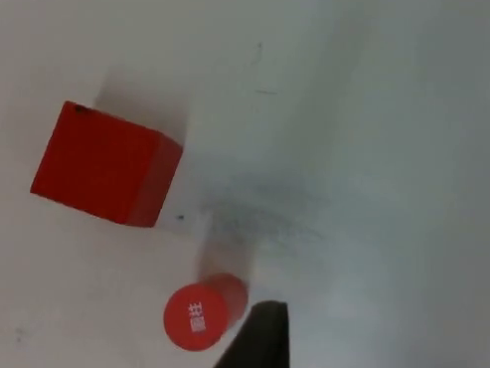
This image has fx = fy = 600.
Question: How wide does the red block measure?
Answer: 63mm.

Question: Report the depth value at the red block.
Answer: 290mm.

